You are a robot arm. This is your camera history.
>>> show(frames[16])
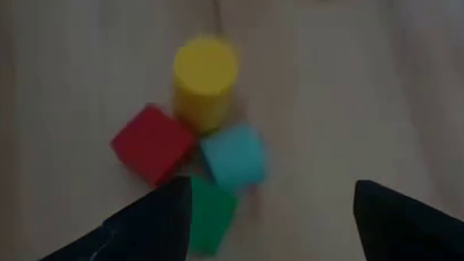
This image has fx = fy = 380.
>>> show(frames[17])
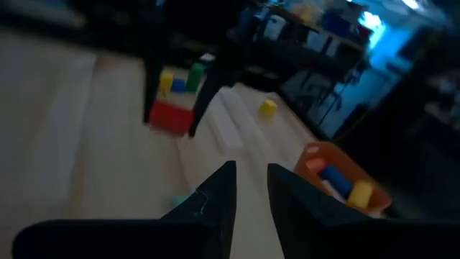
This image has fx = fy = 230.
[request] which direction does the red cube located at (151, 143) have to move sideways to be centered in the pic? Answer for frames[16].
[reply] Right
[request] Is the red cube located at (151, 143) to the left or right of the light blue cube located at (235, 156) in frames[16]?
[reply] Left
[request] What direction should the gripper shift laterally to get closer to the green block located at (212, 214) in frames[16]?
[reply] Left
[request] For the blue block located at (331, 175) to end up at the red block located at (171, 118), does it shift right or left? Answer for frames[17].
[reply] Left
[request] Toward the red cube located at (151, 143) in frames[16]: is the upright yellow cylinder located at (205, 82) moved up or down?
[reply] Down
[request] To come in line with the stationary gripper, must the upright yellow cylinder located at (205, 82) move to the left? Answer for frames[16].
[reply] No
